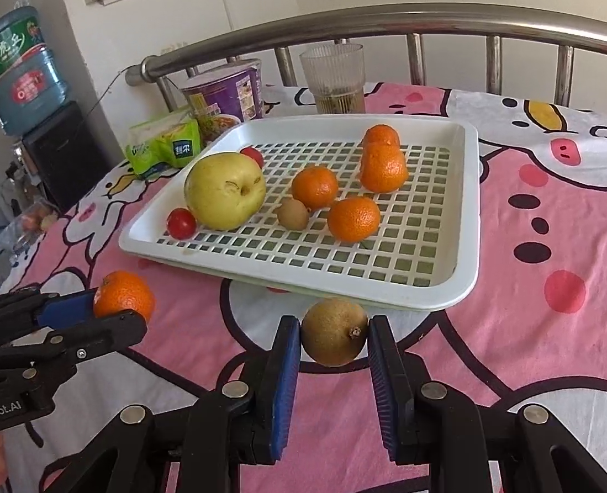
Quick one: depth of the surface at 241,308? Tell me briefly. From where the picture was taken, the surface at 241,308 is about 25 centimetres away.
Find the depth of the surface at 114,382. Tell me briefly. The surface at 114,382 sits 22 centimetres from the camera.
what is the distance from camera to the surface at 550,77 minus the distance to the surface at 435,434
Tell me briefly. The surface at 550,77 sits deeper in the scene than the surface at 435,434, by 101 centimetres.
Where along the depth axis is the surface at 290,439, counting from the camera? Tell me briefly. From where the picture was taken, the surface at 290,439 is about 17 centimetres away.
Please tell me the depth of the surface at 133,185 as seen from the camera. Tell me briefly. The surface at 133,185 has a depth from the camera of 45 centimetres.
